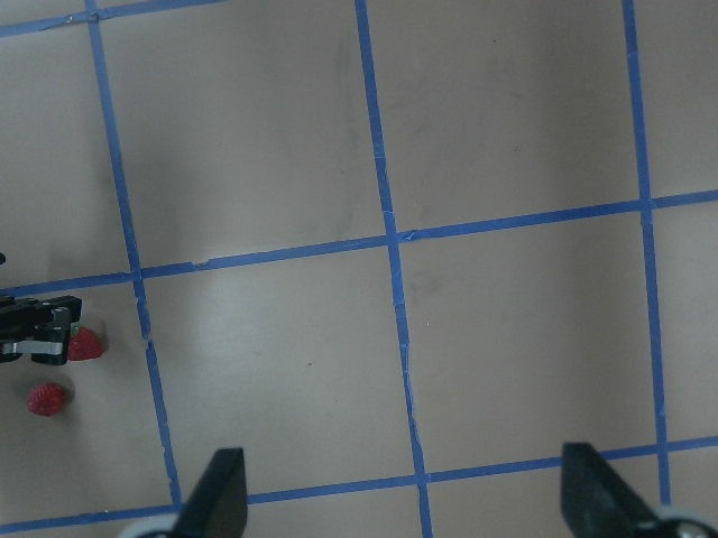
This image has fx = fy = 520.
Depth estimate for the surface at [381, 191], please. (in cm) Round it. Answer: 48 centimetres.
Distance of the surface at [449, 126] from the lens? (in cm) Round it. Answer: 47 centimetres.
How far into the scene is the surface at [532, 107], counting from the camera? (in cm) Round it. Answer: 47 centimetres.
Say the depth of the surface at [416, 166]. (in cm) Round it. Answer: 48 centimetres.
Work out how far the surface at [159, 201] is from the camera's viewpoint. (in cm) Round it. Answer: 48 centimetres.
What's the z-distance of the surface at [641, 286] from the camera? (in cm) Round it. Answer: 49 centimetres.
